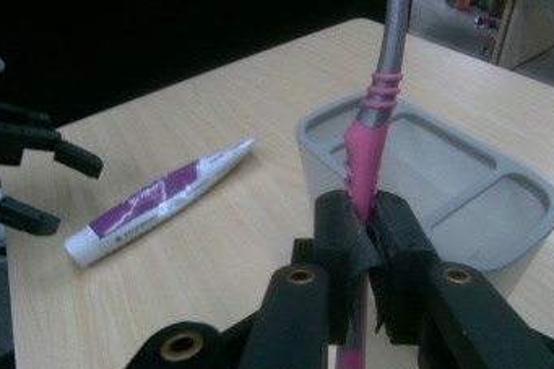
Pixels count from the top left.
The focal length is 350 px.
From one end to the other, the white-and-purple toothpaste tube is roughly 18.6 cm.
The photo places the toothbrush near <366, 132> at a depth of 9.1 cm.
The breadth of the white-and-purple toothpaste tube is about 3.5 cm.
